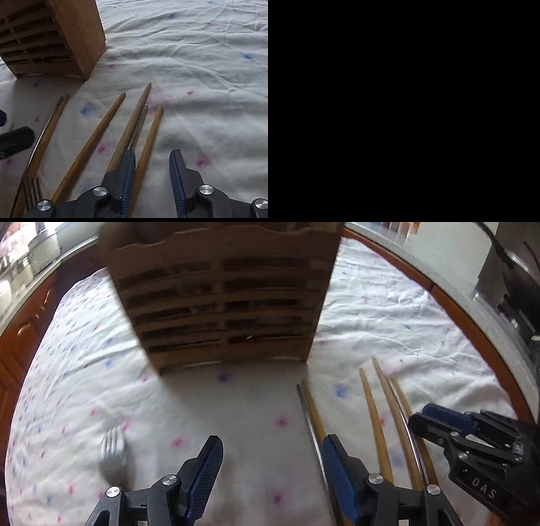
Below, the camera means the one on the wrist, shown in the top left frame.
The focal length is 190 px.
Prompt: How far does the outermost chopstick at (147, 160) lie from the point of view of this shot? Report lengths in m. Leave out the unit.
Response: 0.128

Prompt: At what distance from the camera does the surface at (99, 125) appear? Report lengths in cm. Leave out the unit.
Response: 15.3

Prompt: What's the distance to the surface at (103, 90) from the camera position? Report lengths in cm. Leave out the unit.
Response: 18.0

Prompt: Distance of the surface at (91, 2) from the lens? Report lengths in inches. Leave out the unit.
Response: 6.9

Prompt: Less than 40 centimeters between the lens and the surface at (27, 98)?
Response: Yes.

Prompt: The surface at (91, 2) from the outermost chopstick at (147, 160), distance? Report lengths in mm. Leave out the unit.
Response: 167

